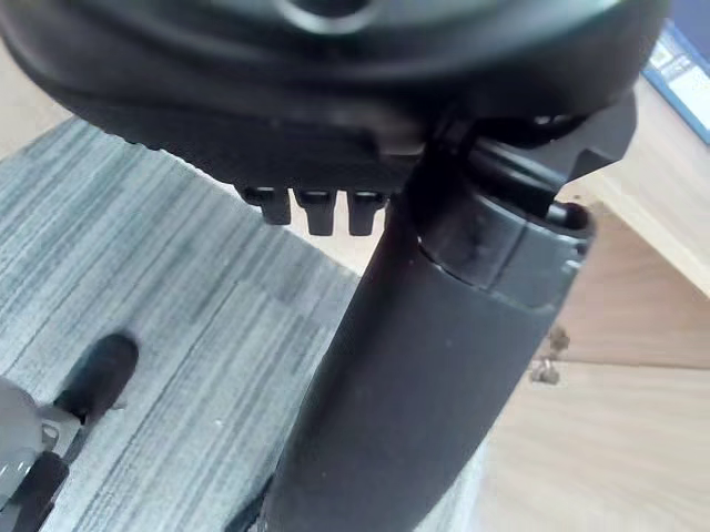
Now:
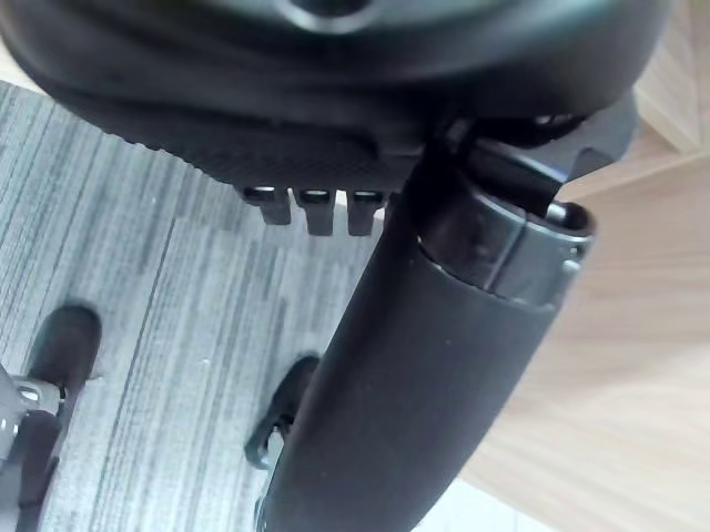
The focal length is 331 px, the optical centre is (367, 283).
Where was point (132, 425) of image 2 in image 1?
[131, 468]
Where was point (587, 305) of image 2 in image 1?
[634, 500]
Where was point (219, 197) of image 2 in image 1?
[282, 269]
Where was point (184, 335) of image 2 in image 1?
[208, 391]
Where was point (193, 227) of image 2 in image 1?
[252, 291]
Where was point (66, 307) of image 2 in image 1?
[116, 336]
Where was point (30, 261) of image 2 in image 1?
[106, 290]
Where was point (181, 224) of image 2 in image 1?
[242, 286]
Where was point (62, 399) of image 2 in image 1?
[81, 425]
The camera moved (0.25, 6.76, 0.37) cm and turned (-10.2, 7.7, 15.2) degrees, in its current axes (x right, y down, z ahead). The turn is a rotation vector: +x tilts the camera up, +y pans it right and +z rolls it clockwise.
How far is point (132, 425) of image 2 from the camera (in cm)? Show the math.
Same point in image 1: (131, 468)
Lens distortion: small
With the camera's turn undone = (131, 468) rotated by (10.2, -7.7, -15.2) degrees = (137, 470)
Disparity in y = 470 - 425 = 45 px
Pixels from centre = 470 - 283 = 187 px
Depth = (focal length * move down - pixels from centre * move ahead) / disparity = (331 * 6.76 - 187 * 0.37) / 45 = (2237.56 - 69.19) / 45 = 2168.37 / 45 = 48.2 cm
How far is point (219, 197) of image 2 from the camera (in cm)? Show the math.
Same point in image 1: (282, 269)
Lens distortion: small
With the camera's turn undone = (282, 269) rotated by (10.2, -7.7, -15.2) degrees = (222, 238)
Disparity in y = 238 - 197 = 41 px
Pixels from centre = 238 - 283 = -45 px
Depth = (focal length * move down - pixels from centre * move ahead) / disparity = (331 * 6.76 - (-45) * 0.37) / 41 = (2237.56 - (-16.65)) / 41 = 2254.21 / 41 = 55.0 cm
